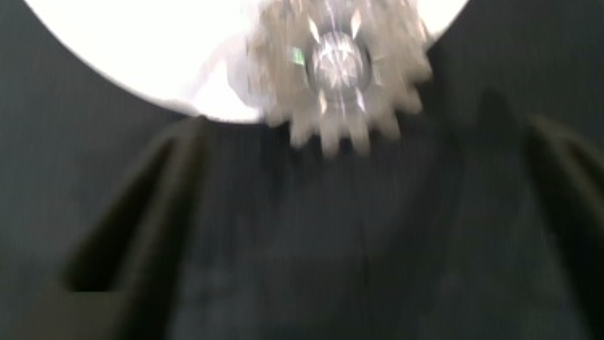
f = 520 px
Query: How far is the point at (351, 102) from me, looking through this camera (inches)?
Result: About 4.9 in
Query: Judging from the image, how far is the point at (160, 316) from the point at (285, 116) (inches)?
Result: About 2.3 in
Query: Check the photo: how much farther is the point at (558, 92) than the point at (285, 116) (inches)?
Result: About 0.9 in
Query: Not the pixel distance, the real one: how far is the point at (192, 161) from the point at (558, 92) (inches)?
Result: About 4.3 in
